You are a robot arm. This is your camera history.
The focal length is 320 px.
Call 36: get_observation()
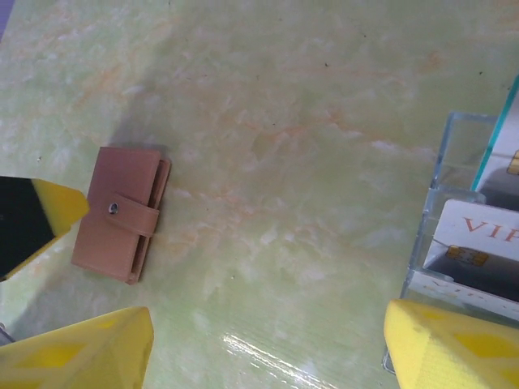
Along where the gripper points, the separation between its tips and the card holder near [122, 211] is 15.1 centimetres.
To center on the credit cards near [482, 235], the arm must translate right.
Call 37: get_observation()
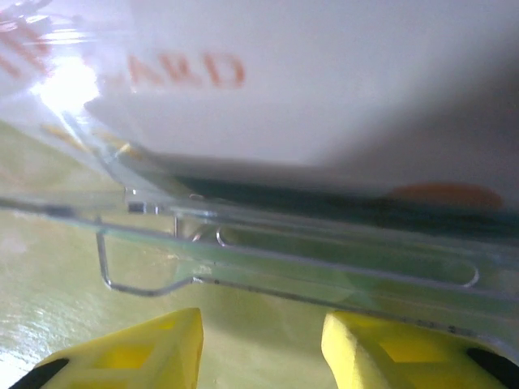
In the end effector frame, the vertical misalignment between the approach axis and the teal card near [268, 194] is 3.5 centimetres up.
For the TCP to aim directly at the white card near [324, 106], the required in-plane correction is 1.4 centimetres right and 5.9 centimetres up.
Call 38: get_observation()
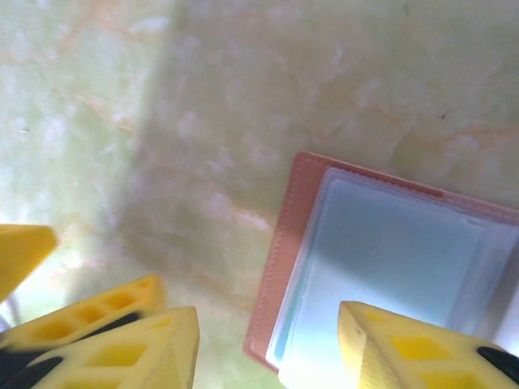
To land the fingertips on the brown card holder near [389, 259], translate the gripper 4.6 centimetres right, 0.1 centimetres up and 2.8 centimetres forward.
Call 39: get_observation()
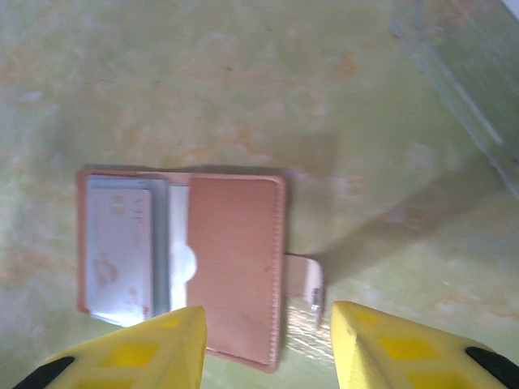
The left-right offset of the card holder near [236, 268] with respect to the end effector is 1.6 centimetres left.
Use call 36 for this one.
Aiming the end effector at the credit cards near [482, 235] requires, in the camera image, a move up.
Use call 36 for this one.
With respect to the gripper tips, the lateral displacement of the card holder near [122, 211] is 11.2 centimetres left.
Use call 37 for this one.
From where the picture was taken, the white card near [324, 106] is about 7.8 centimetres away.
